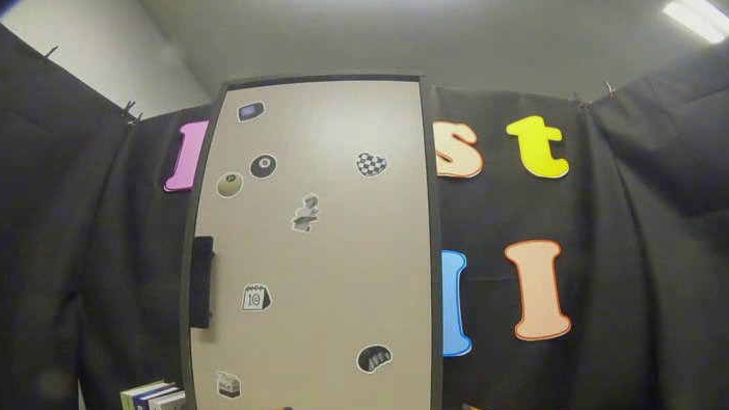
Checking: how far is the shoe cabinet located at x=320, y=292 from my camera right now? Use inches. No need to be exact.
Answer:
approximately 18 in
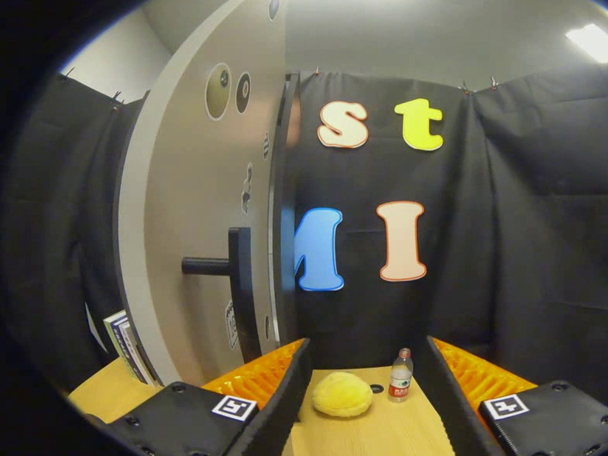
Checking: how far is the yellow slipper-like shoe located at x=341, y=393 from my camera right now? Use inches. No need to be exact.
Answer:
approximately 21 in
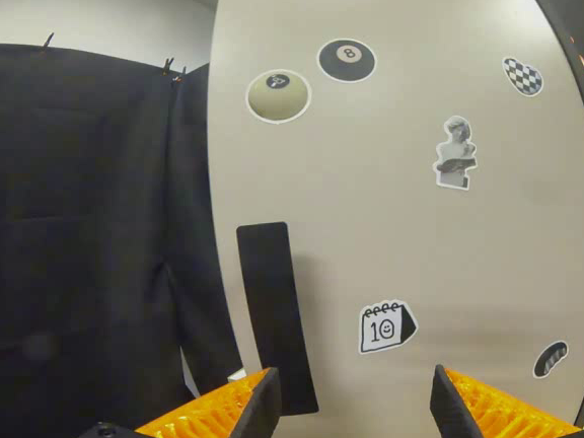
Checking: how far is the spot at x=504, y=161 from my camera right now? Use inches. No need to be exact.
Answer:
approximately 9 in
